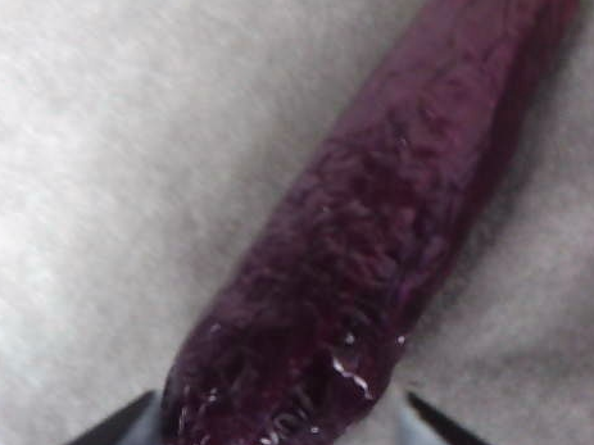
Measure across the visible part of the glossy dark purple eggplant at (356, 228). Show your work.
True span ≈ 3.9 cm
Opposite edges: (292, 184), (438, 284)
Apparent span = √((438 − 292)² + (284 − 184)²) = 177 px
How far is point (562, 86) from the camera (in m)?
0.133
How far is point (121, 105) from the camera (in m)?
0.175
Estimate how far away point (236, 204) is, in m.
0.160
